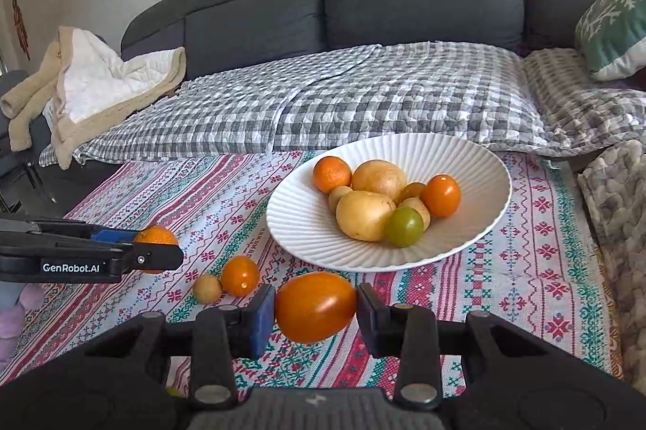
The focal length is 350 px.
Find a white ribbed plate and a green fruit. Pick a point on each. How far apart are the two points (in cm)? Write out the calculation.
White ribbed plate: at (300, 221), depth: about 30.6 cm
Green fruit: at (405, 225), depth: about 24.4 cm
Offset across the image: about 7.7 cm
Depth offset = 30.6 - 24.4 = 6.2 cm
Straight-line distance = sqrt(offset across the image^2 + depth offset^2) = sqrt(7.7^2 + 6.2^2) = 9.9 cm
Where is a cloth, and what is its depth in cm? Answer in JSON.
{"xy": [95, 90], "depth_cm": 111.4}
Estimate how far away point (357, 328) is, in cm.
22.5
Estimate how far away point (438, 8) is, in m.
0.706
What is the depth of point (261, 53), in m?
1.016
